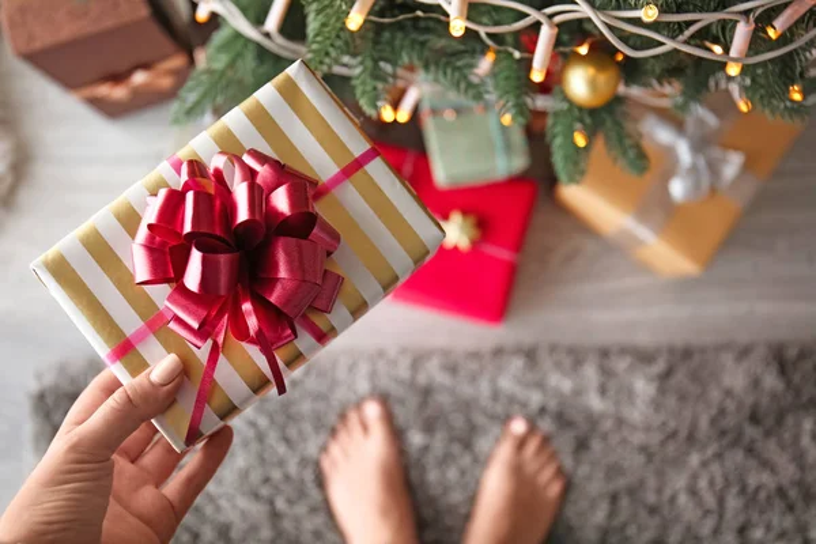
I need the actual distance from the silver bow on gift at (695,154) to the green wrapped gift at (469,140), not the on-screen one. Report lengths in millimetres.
259 mm
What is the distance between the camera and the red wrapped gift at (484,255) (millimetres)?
1230 mm
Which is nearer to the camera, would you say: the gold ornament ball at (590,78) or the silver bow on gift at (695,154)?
the gold ornament ball
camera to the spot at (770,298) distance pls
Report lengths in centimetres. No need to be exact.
127 cm
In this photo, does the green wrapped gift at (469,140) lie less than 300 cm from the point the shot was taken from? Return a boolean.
true
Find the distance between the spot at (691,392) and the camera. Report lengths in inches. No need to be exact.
49 in
